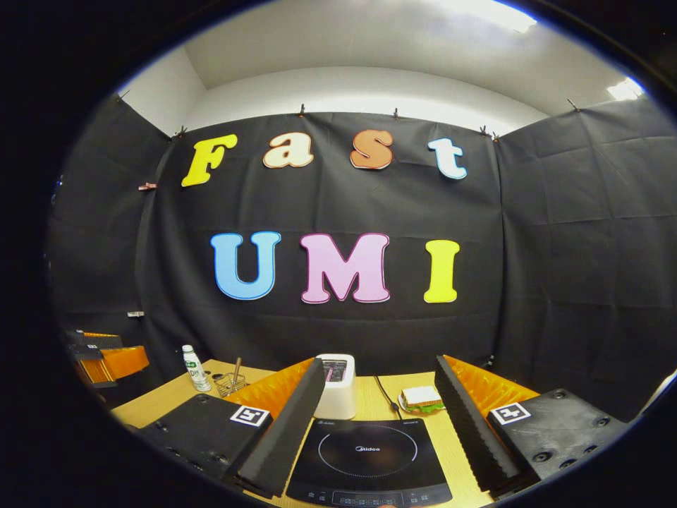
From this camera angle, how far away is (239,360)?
2.119 ft

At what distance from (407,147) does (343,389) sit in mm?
1250

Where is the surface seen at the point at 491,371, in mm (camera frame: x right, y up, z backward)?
(775, -715, -839)

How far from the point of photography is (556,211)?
646 millimetres

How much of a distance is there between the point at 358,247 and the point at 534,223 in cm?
86.3

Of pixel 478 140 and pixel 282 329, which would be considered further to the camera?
pixel 478 140

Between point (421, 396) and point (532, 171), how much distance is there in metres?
1.27

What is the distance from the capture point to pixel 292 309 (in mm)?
933

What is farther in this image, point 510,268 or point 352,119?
point 352,119

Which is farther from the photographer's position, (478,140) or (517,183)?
(478,140)

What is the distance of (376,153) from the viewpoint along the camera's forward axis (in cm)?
106.4

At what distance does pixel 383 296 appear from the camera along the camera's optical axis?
928mm

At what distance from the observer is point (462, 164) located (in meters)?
1.03

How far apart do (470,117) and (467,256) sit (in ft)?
4.24

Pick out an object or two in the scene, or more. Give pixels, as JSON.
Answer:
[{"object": "black induction cooktop", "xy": [367, 455]}]

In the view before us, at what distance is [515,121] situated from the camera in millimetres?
1159

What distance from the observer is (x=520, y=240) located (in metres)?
0.85

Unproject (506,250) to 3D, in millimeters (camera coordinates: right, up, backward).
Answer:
(849, 24, -929)
